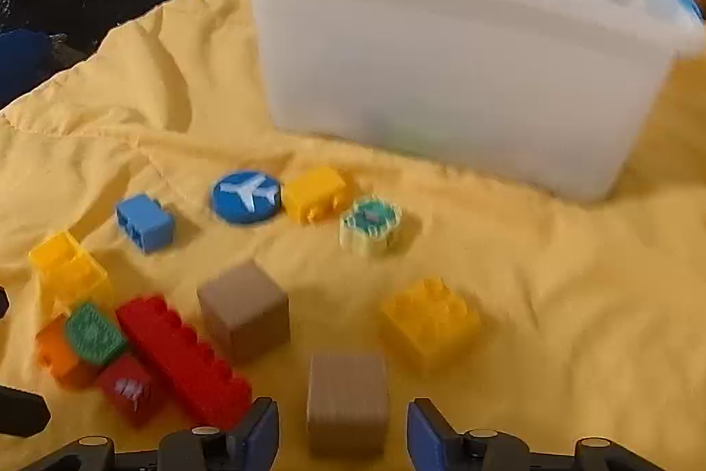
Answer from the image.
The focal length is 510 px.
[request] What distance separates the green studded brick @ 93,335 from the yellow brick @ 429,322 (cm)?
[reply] 14.4
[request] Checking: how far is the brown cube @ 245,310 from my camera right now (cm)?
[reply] 20.5
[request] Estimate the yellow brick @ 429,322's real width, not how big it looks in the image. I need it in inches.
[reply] 1.5
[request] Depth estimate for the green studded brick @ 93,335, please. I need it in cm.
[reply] 20.2
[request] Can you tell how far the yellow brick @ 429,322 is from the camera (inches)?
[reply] 8.4
